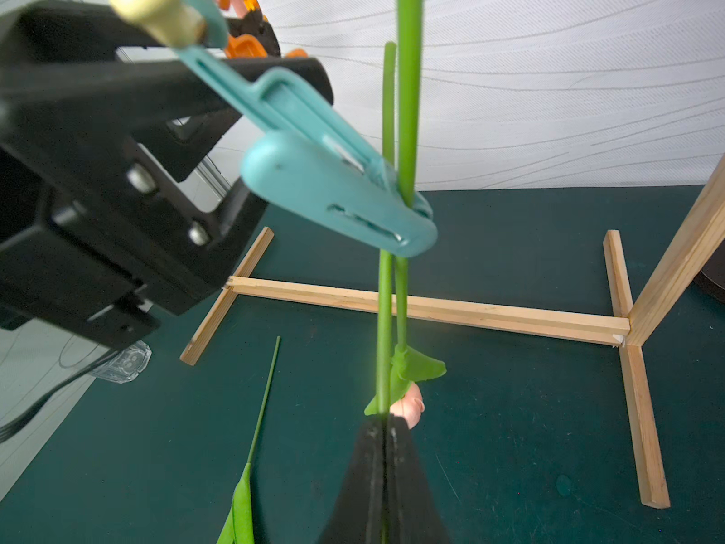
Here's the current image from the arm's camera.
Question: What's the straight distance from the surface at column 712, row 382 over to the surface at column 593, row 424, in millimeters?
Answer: Around 115 mm.

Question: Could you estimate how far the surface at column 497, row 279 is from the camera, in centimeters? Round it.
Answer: 42 cm, roughly.

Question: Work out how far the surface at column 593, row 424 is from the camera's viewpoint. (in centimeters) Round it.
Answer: Around 29 cm.

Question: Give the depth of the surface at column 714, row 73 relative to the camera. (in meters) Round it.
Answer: I'd say 0.32 m.

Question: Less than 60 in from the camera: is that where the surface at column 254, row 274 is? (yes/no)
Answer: Yes.

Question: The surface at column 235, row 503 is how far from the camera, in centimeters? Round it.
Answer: About 36 cm.

